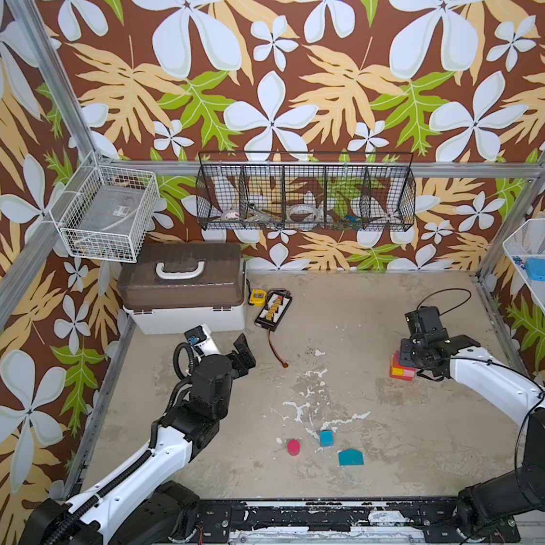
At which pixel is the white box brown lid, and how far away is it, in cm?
(211, 283), 89.0 cm
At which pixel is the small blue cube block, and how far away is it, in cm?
(327, 438), 86.9 cm
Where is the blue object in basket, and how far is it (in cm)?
(541, 269), 87.4 cm
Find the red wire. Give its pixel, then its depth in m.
(285, 364), 1.000 m
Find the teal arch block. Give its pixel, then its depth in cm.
(348, 457), 85.1 cm
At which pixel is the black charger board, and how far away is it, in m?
(279, 300), 1.127 m
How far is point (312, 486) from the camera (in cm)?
80.9
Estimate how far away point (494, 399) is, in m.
0.548
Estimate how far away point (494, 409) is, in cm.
92.4
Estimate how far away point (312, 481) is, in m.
0.816
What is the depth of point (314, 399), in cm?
93.9
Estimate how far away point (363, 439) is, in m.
0.876
